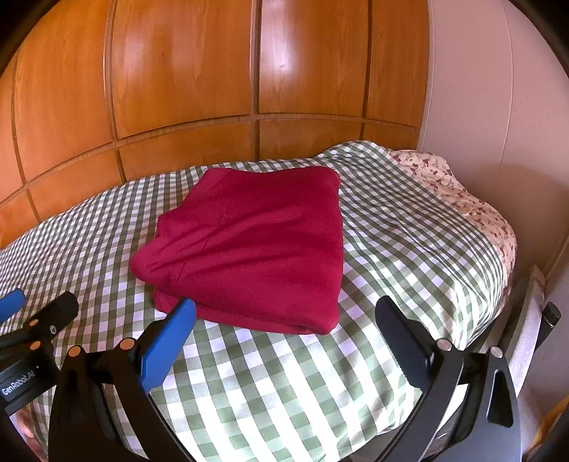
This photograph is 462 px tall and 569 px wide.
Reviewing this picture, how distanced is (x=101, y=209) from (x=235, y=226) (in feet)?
1.357

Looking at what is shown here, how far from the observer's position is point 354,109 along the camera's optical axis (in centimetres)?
61.7

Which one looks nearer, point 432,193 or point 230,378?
point 230,378

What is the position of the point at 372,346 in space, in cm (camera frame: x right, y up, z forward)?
(7.9, -9.6, 16.7)

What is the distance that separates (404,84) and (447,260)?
768 mm

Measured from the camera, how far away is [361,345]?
0.169 m

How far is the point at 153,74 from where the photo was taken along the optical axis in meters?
0.348

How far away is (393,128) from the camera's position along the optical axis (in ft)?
2.359

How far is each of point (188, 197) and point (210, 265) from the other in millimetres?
131

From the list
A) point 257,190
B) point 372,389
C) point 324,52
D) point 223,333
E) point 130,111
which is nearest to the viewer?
point 372,389

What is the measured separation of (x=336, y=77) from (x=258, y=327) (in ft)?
2.297

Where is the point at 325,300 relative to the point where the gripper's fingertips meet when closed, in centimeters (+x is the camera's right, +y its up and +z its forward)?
(3.2, -1.3, 3.9)

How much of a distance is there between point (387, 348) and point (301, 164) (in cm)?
48.2

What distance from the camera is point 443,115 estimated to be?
64.6 cm

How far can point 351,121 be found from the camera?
2.104 feet

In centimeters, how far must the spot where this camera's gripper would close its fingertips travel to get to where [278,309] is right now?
3.9

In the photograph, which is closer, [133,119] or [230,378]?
[230,378]

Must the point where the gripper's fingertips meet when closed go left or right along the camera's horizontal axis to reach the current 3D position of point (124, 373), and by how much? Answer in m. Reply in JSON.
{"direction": "left", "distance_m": 0.049}

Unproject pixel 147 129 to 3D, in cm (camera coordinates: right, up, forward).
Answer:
(-35.0, 27.8, 42.9)

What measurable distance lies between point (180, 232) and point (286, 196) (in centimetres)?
13.2

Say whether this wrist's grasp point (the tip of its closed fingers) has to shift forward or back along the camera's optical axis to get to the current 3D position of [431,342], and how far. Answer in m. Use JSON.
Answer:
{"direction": "back", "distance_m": 0.068}

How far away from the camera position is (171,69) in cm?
36.3

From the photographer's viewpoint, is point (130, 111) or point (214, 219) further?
point (130, 111)

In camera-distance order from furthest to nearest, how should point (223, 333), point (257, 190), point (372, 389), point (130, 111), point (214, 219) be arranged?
point (130, 111)
point (257, 190)
point (214, 219)
point (223, 333)
point (372, 389)

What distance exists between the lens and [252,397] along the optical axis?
0.139 metres

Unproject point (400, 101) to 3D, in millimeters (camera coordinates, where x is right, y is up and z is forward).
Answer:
(463, 546, 654)

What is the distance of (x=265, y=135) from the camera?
22.51 inches
